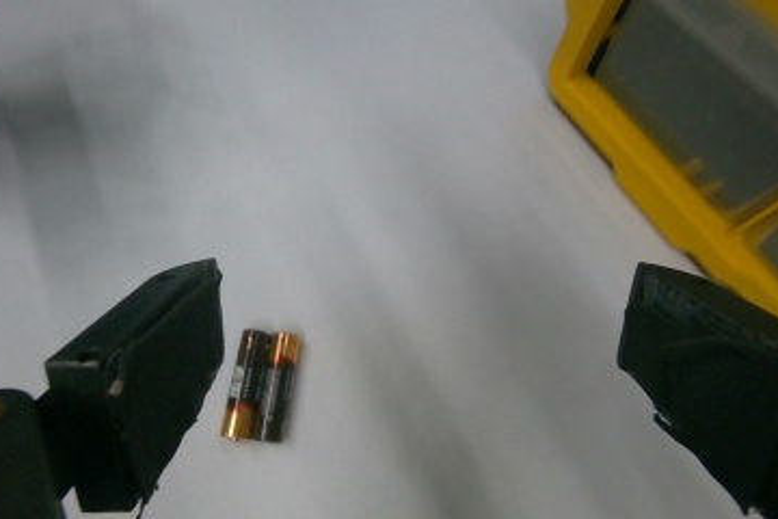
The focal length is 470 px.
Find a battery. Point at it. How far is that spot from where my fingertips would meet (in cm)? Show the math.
Where the fingertips would meet: pixel (410, 286), depth ≈ 11.2 cm
Battery: pixel (247, 379), depth ≈ 21.4 cm
Forward = object depth - fingertip depth = 21.4 - 11.2 = 10.2 cm
Right of the fingertips ≈ -6.6 cm
Down from the fingertips ≈ 4.8 cm
Straight-line distance = sqrt(forward^2 + right^2 + down^2) = sqrt(10.2^2 + (-6.6)^2 + 4.8^2) = 13.1 cm
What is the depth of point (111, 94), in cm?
30.1
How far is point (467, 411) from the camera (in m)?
0.223
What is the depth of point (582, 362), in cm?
23.4
